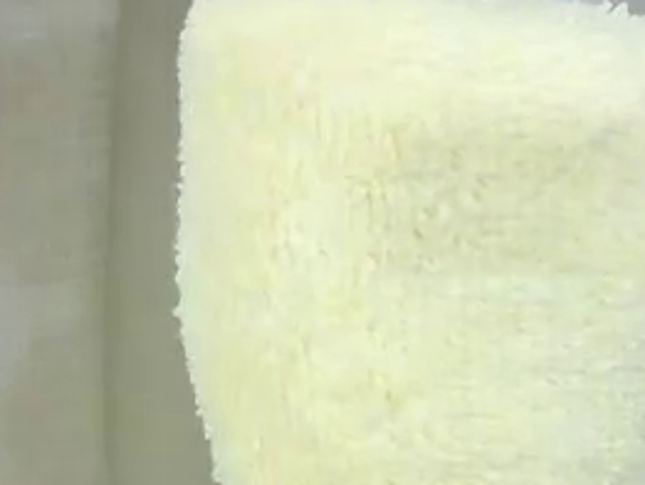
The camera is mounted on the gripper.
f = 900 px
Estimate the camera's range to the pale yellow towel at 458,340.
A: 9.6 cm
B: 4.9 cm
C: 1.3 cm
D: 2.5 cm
A
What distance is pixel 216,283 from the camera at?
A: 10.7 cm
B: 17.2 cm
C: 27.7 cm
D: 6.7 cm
A
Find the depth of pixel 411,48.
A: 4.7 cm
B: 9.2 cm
B
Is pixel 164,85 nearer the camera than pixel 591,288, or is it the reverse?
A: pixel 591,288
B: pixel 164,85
A
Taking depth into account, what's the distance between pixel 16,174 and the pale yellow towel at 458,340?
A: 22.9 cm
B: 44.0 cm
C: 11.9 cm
C
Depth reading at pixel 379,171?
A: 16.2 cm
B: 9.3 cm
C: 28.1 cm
B
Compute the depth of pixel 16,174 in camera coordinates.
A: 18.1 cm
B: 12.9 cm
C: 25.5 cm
A
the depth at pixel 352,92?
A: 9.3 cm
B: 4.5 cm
A
